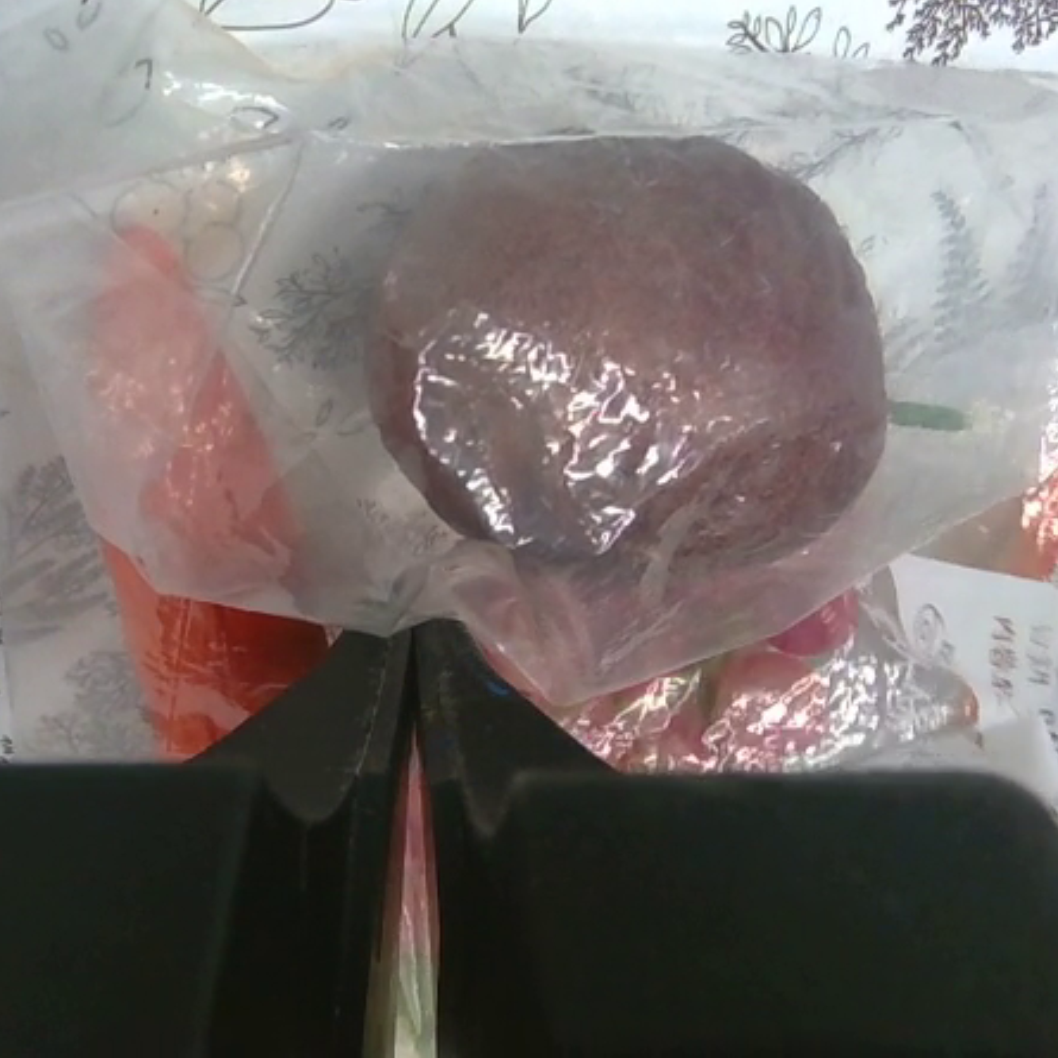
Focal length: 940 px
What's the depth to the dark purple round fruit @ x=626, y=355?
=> Roughly 10 cm from the viewpoint.
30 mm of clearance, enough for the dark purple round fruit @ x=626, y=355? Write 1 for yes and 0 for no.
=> 0
